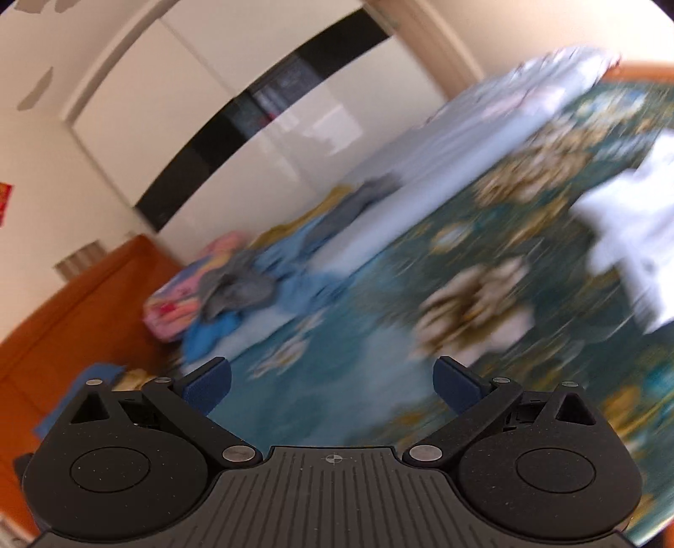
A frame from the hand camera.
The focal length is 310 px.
[request] Any idea how far the surface at x=250, y=176 is from the surface at x=280, y=28, in meters?
[reply] Straight line: 1.01 meters.
[request] Please report the distance between the lens and the surface at x=250, y=176. (Unit: meters)
[reply] About 1.86 meters.
[request] What's the camera depth reading for the surface at x=159, y=362, in meters?
[reply] Roughly 1.25 meters from the viewpoint.
